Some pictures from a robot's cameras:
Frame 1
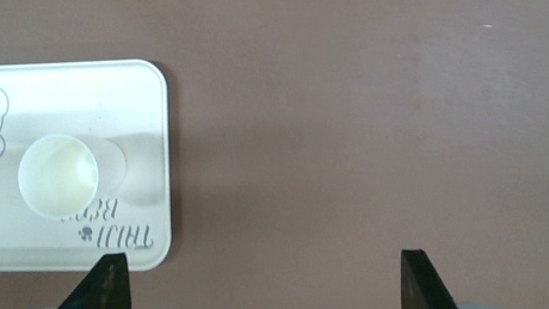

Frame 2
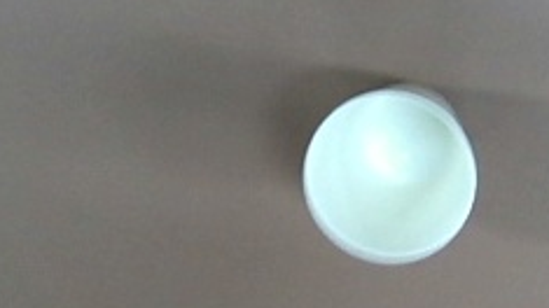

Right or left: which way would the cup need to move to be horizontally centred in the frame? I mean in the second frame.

left

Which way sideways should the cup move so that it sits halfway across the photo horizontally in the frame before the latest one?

right

